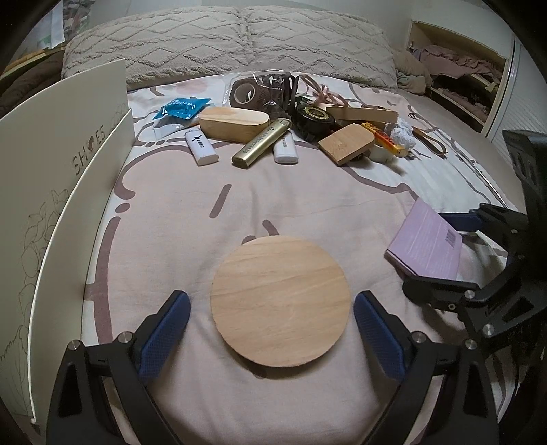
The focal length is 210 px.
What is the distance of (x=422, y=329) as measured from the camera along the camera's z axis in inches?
3.77

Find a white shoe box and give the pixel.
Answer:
(65,171)

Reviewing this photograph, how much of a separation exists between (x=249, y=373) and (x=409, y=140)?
297 millimetres

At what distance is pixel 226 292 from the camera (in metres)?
0.092

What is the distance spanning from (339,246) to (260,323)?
7.3cm

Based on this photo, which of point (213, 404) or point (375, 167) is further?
point (375, 167)

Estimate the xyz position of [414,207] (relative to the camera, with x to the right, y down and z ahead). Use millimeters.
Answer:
(131, -26, 160)

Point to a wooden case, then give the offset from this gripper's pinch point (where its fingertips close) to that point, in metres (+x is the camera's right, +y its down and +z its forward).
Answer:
(234, 123), offset (-0.038, -0.151, 0.065)

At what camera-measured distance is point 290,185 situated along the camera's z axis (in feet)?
0.545

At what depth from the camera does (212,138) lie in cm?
21.4

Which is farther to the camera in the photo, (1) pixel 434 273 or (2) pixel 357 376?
(1) pixel 434 273

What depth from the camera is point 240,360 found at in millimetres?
85

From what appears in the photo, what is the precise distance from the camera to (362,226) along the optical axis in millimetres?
144

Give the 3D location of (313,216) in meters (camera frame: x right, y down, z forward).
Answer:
(0.030, -0.014, 0.146)

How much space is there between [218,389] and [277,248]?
7.6cm

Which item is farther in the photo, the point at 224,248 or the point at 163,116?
the point at 163,116

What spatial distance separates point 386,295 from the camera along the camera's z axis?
0.364 feet

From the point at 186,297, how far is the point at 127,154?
199 millimetres

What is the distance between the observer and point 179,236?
0.126 metres

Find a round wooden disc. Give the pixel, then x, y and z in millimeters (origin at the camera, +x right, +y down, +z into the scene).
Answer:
[280,301], at (4, 30, 92)
